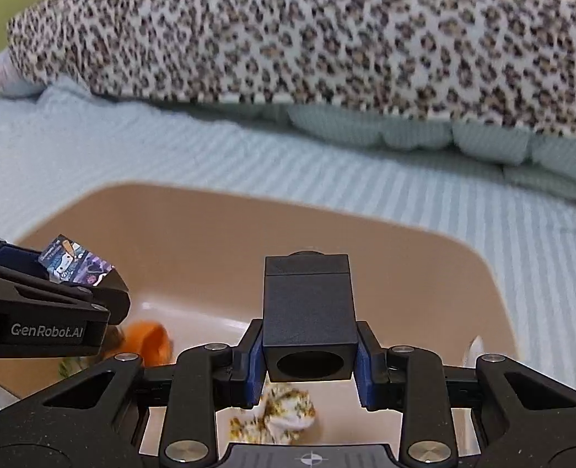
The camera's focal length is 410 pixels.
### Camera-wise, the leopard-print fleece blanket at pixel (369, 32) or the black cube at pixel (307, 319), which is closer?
black cube

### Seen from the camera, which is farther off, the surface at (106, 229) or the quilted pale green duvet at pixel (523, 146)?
quilted pale green duvet at pixel (523, 146)

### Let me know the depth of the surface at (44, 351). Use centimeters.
12.2

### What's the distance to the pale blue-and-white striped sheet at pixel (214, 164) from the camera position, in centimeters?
58.0

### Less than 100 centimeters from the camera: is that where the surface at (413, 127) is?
yes

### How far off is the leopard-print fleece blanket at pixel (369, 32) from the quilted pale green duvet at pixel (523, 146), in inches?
12.2

